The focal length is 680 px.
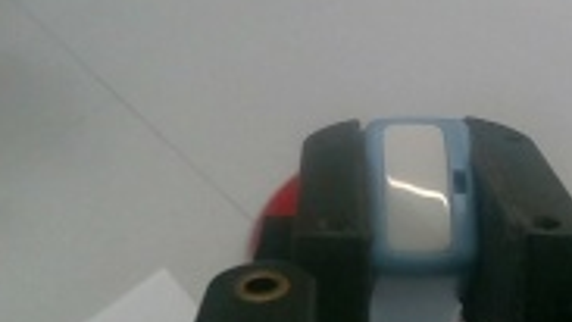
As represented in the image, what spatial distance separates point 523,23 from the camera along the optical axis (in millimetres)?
293

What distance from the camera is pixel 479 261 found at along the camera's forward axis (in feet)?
0.278

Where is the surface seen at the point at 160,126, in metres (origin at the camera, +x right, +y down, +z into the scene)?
(-0.053, -0.015, 0.300)

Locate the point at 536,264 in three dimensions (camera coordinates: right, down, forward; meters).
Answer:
(0.027, 0.011, 0.072)

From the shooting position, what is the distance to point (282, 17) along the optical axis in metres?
0.338

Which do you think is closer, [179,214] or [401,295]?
[401,295]

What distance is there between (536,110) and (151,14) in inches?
8.23

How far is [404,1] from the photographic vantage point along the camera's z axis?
1.069 ft

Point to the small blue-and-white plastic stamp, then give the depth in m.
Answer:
(417, 192), 0.089 m

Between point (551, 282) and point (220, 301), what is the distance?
0.116 ft

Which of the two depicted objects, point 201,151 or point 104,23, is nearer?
point 201,151

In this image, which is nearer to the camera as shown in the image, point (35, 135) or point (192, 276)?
point (192, 276)

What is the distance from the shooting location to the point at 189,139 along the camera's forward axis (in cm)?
29.1

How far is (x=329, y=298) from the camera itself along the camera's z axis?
76 mm

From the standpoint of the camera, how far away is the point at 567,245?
0.232 feet

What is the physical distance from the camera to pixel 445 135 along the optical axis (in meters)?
0.093

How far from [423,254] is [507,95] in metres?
0.198

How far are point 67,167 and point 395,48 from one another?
15.1cm
